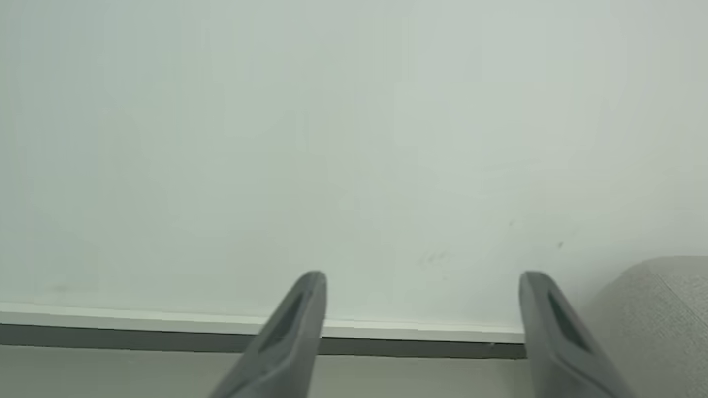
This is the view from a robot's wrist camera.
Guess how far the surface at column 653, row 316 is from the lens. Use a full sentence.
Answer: The surface at column 653, row 316 lies at roughly 20.4 in from the camera.
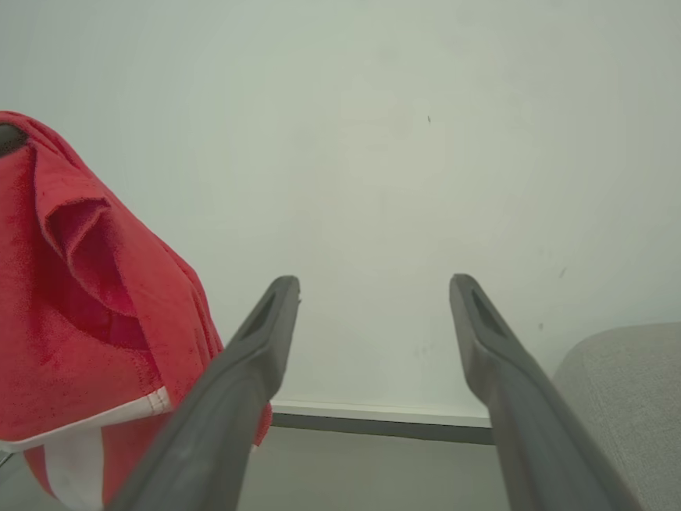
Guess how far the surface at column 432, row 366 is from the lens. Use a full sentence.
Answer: The surface at column 432, row 366 lies at roughly 25.7 in from the camera.
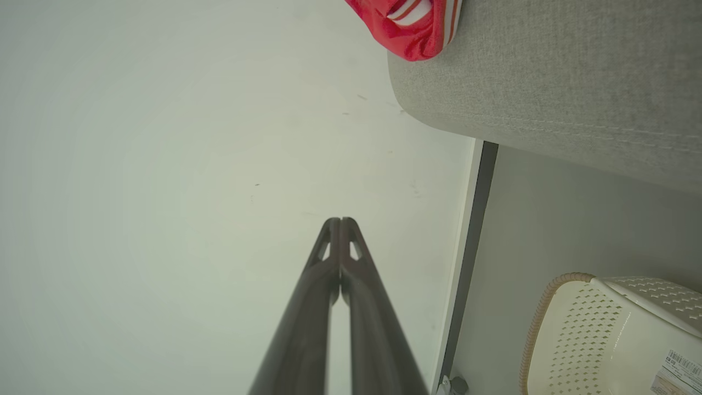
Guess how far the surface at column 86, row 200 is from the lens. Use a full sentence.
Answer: The surface at column 86, row 200 lies at roughly 22.0 in from the camera.
